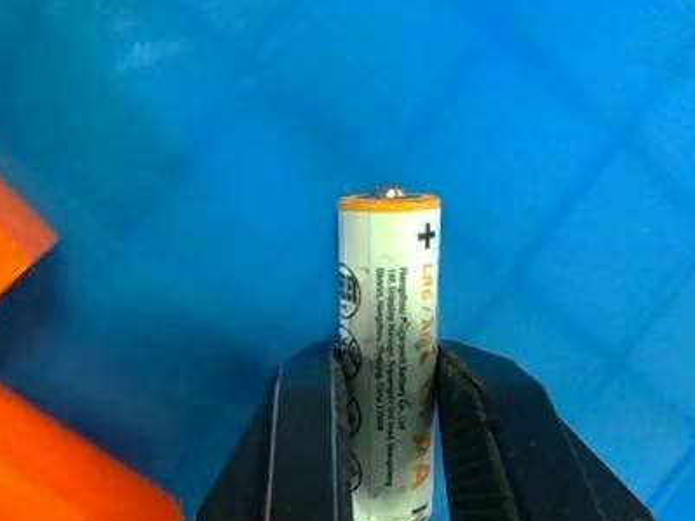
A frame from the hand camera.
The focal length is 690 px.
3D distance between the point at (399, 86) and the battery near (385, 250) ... 3 cm
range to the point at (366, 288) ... 10 cm
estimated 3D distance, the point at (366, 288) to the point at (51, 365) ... 5 cm
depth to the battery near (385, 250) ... 10 cm
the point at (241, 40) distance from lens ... 10 cm
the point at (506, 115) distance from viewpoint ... 11 cm
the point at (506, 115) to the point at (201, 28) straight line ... 5 cm
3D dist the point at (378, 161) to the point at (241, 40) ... 3 cm
